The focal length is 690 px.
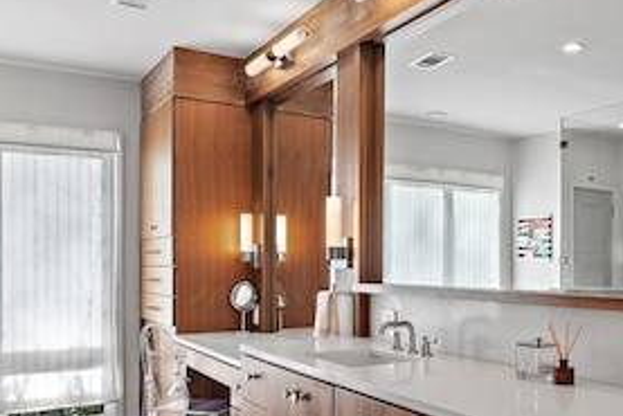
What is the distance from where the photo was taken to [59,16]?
4155 millimetres

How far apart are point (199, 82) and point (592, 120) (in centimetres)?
306

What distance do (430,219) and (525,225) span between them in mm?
643

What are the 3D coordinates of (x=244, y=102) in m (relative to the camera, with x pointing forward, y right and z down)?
(4.76, -0.41, -0.68)

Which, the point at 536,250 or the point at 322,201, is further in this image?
the point at 322,201

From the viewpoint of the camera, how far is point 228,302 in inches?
183

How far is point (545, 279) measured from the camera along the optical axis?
2.19 metres

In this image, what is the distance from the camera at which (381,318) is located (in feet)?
10.6

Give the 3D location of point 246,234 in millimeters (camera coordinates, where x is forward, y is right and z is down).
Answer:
(4647, -407, 192)

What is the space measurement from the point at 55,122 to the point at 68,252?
2.99ft

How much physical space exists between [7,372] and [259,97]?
2509mm

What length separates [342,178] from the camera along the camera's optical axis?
343cm

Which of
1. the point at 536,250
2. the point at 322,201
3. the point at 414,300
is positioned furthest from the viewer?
the point at 322,201

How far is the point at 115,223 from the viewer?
5245 mm

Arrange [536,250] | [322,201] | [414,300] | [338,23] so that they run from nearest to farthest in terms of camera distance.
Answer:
[536,250]
[414,300]
[338,23]
[322,201]

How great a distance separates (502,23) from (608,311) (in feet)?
3.73

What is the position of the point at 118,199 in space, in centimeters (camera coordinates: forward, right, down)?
(527, -136, -4)

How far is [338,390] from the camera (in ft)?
6.82

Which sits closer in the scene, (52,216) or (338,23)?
(338,23)

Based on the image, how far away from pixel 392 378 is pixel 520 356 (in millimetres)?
414

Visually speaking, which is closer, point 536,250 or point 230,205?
point 536,250

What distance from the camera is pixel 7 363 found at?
4880 mm

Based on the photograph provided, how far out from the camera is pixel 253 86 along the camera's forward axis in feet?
15.3
